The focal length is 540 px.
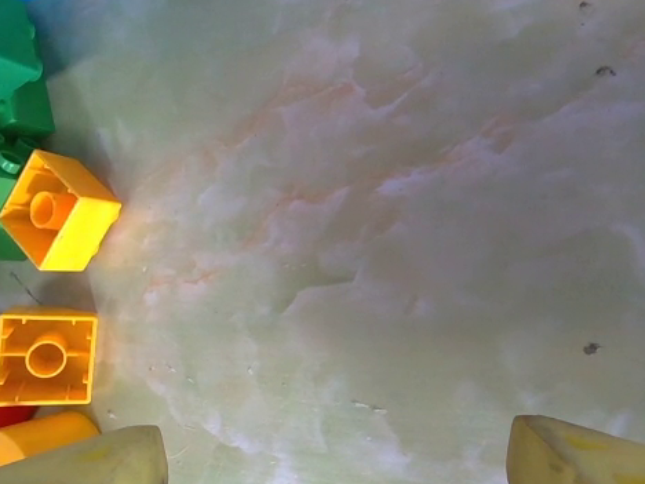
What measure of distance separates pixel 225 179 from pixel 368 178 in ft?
0.17

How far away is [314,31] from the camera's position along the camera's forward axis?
0.17 meters

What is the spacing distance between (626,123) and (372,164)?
69mm

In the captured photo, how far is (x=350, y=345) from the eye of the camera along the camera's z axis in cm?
16.3

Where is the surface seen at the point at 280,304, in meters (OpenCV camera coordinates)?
(-0.014, 0.020, 0.174)

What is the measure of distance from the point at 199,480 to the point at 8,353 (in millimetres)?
80

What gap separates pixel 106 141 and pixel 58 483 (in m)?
0.16

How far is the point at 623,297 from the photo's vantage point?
13.4cm

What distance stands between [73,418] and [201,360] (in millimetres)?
58

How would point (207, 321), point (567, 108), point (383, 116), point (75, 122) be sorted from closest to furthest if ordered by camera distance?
point (567, 108), point (383, 116), point (207, 321), point (75, 122)

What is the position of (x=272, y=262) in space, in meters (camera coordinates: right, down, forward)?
(-0.016, 0.007, 0.176)

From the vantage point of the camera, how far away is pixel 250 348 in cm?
17.8

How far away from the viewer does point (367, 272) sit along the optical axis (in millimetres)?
162

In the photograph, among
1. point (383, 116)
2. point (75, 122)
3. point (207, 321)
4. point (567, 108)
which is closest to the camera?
point (567, 108)

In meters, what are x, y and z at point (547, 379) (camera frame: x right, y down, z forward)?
(0.059, 0.036, 0.140)

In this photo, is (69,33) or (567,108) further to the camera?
(69,33)

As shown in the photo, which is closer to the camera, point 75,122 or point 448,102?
point 448,102

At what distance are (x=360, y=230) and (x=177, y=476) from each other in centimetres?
10.8

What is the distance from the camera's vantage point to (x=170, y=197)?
0.20m

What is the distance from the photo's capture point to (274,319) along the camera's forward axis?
0.17 metres

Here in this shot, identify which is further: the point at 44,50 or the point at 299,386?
the point at 44,50

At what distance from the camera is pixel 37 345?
0.19 metres

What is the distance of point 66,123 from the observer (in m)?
0.22
